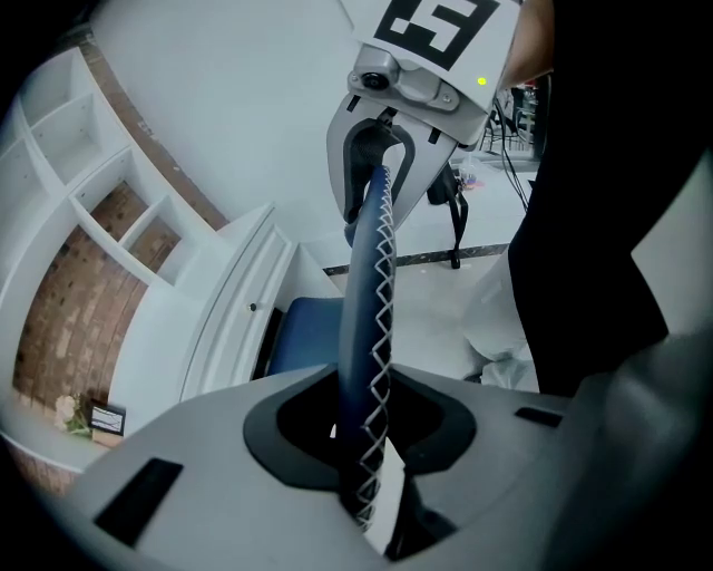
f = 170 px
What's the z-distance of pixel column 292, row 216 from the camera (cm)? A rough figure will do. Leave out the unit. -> 87
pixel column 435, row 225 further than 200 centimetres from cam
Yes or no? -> no
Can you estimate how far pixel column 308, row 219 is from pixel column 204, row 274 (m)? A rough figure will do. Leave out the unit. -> 0.63
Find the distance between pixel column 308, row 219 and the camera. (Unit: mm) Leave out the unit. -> 871
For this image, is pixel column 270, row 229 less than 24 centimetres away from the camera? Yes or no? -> no
